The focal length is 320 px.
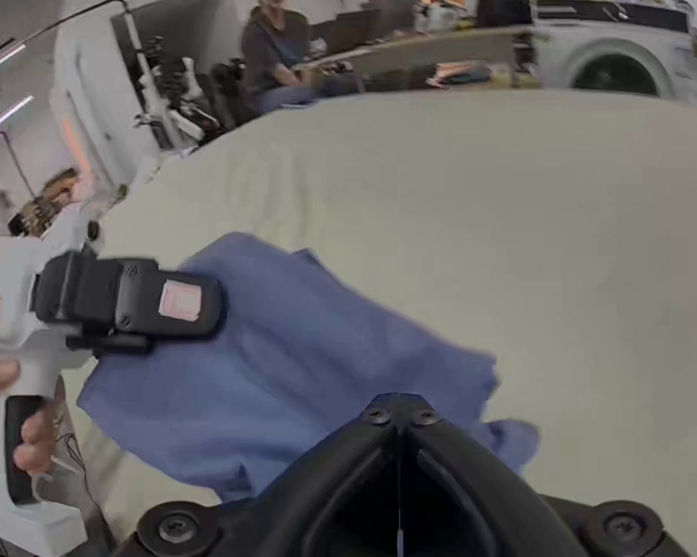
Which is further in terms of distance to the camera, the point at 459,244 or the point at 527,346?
the point at 459,244

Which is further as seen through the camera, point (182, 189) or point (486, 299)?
point (182, 189)

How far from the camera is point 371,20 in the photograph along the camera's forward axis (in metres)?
1.15

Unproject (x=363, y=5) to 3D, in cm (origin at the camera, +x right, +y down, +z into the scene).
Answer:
(1.7, -125.0, 112.4)

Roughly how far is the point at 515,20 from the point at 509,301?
3.852 feet

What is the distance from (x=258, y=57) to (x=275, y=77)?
0.499ft

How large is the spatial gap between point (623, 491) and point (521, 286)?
0.17 metres

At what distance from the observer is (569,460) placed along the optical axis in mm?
126

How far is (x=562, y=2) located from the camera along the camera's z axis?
0.62 meters

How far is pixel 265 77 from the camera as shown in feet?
4.90

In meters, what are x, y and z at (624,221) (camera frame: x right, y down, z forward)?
(0.269, -0.053, 0.233)

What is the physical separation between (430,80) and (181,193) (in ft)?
5.17

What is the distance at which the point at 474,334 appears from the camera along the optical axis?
0.689 feet

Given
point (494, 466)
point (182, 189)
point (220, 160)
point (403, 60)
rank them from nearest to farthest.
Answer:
point (494, 466)
point (182, 189)
point (220, 160)
point (403, 60)

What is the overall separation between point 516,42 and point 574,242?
1049mm

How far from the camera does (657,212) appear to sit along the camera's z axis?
0.22m

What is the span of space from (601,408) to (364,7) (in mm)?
1654

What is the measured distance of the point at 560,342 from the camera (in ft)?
0.59

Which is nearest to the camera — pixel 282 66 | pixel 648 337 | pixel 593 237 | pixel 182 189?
pixel 648 337

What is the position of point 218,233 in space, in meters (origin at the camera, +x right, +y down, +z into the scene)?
(-0.195, -0.063, 0.454)

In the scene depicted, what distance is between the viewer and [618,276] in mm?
195

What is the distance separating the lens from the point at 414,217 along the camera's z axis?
33.8 cm
